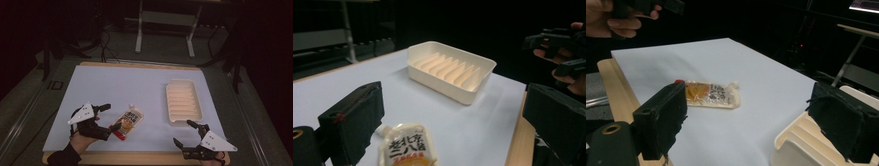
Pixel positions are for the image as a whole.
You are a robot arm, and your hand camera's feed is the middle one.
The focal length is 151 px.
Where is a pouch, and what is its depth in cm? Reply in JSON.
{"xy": [409, 148], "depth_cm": 24.4}
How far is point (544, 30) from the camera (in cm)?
31.2
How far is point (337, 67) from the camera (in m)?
1.652
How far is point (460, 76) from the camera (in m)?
0.391
